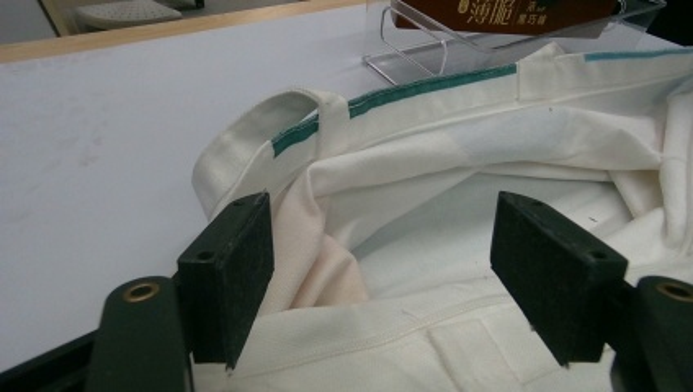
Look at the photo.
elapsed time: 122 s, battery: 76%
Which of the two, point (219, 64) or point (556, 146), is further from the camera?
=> point (219, 64)
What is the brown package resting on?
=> A clear stand
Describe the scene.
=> An open cream cloth bag with teal trim lies on a white table, between two black gripper fingers. Behind it, a brown package with printed characters sits on a clear stand. Part of a light-coloured seat is visible beyond the table's wooden edge.
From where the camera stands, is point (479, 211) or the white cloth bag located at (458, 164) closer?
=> white cloth bag located at (458, 164)
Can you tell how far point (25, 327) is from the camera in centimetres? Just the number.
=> 17.3
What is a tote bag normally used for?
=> Carrying things
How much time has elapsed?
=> 122 seconds have elapsed.
